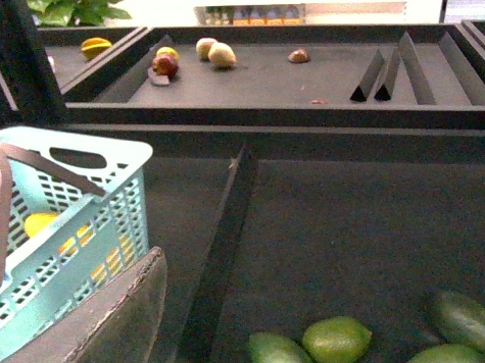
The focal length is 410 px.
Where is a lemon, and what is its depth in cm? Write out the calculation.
Position in the image: (336, 342)
Endpoints: (316, 361), (357, 320)
Apparent size = sqrt((357 - 316)^2 + (361 - 320)^2) = 58 px
Physical size: about 7.0 cm
Distance from the camera = focal length * physical size / apparent size = 410 * 7.0 / 58 = 49.5 cm
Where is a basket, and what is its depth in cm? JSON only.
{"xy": [96, 238], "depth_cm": 48.7}
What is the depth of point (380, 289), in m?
0.60
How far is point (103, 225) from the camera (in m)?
0.50
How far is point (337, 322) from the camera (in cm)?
50.4
